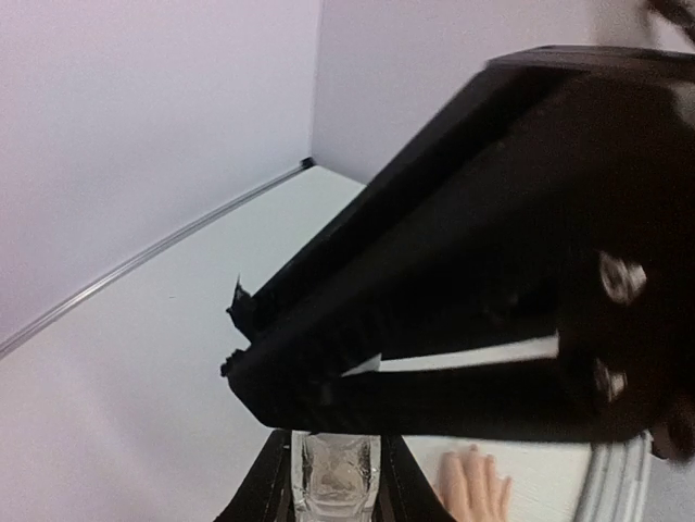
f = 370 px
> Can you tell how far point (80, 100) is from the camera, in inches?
15 inches.
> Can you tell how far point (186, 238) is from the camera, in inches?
24 inches.
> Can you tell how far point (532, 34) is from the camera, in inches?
19 inches.
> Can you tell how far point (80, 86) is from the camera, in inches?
15 inches.
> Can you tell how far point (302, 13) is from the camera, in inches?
25 inches.
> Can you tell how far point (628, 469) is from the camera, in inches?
12 inches.
